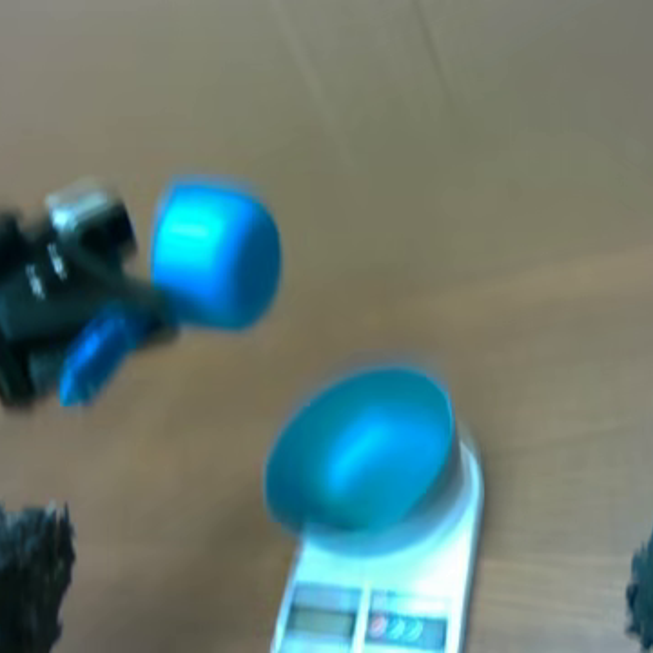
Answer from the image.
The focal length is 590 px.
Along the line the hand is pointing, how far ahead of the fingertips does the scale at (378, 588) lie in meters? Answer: Counting only the direction the gripper points, the scale at (378, 588) is ahead of the jaw tips by 0.257 meters.
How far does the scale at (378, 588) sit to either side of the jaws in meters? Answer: Relative to the jaws, the side-to-side position of the scale at (378, 588) is 0.010 meters to the right.
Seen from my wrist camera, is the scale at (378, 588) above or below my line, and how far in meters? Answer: According to the wrist camera, the scale at (378, 588) sits relative to the claw's center line at 0.305 meters down.
